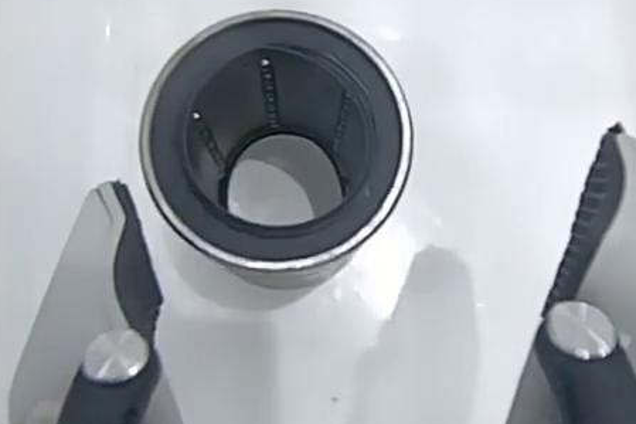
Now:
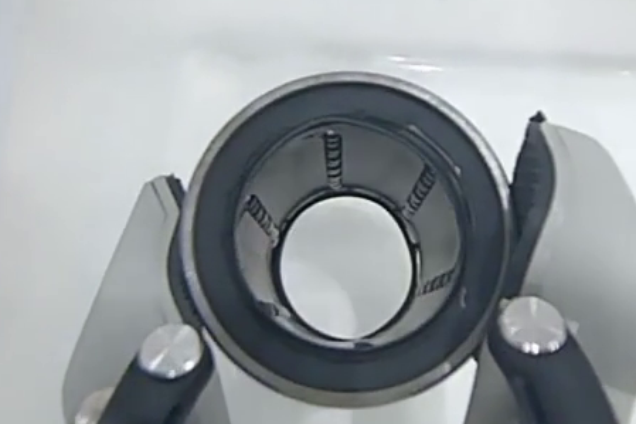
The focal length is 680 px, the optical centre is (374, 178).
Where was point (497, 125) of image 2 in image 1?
out of view
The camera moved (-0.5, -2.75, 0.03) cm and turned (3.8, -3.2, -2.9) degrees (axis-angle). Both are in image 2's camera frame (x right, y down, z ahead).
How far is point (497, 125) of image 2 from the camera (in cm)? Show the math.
Match in image 1: out of view, so can't triangulate
Depth by eye ≈ 21.4 cm
